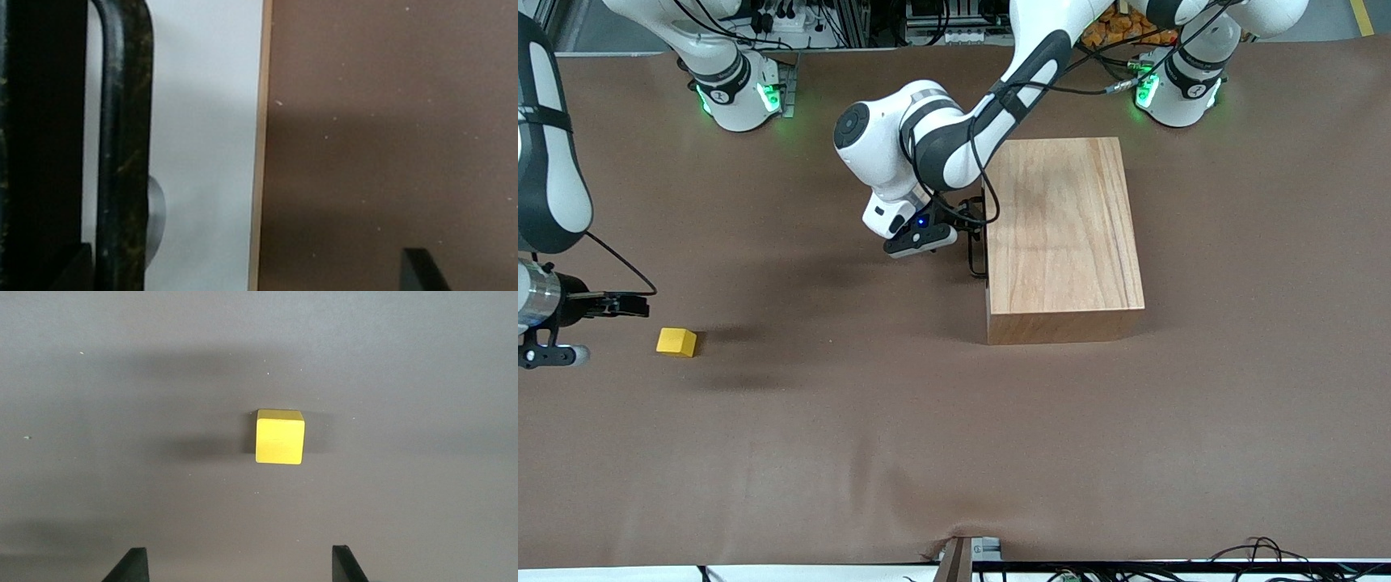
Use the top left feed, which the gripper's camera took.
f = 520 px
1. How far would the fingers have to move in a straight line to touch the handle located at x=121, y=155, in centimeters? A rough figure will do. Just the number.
6
